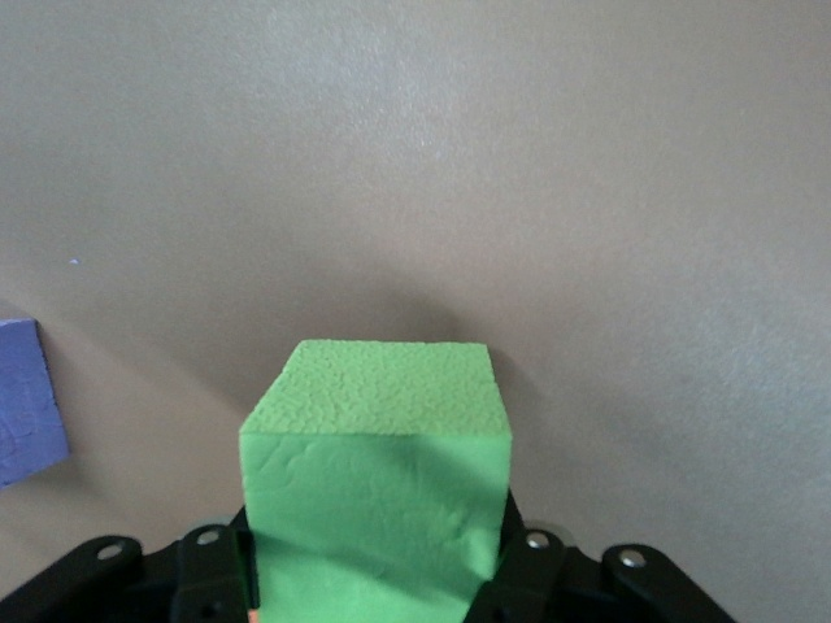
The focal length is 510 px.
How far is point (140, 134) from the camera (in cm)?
18.3
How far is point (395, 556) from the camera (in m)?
0.117
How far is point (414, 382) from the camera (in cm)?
13.2
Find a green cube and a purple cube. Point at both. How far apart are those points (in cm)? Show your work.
Green cube: at (374, 487), depth ≈ 11.1 cm
Purple cube: at (26, 422), depth ≈ 20.1 cm
Difference in the image plane ≈ 14.8 cm
Depth difference = 20.1 − 11.1 = 9.0 cm
Total distance = √(difference in the image plane² + depth difference²) = √(14.8² + 9.0²) = 17.3 cm
